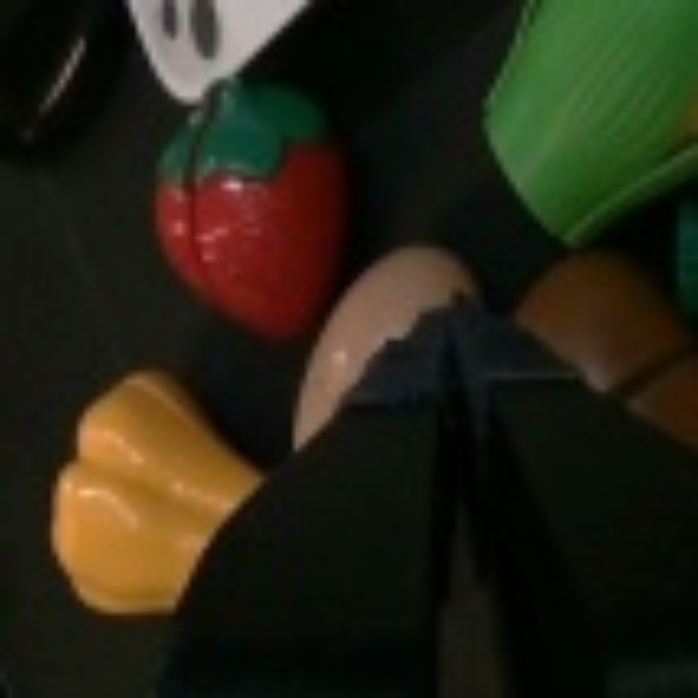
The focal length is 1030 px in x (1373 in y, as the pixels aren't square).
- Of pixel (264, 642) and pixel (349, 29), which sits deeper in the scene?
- pixel (349, 29)
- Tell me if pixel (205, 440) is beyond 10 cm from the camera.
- yes
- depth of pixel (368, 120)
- approx. 27.8 cm
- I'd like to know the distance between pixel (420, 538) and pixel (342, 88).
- approx. 20.4 cm
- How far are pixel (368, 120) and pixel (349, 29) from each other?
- approx. 2.0 cm
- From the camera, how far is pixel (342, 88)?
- approx. 28.1 cm
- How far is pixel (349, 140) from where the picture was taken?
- approx. 28.2 cm
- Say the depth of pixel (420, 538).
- approx. 8.8 cm
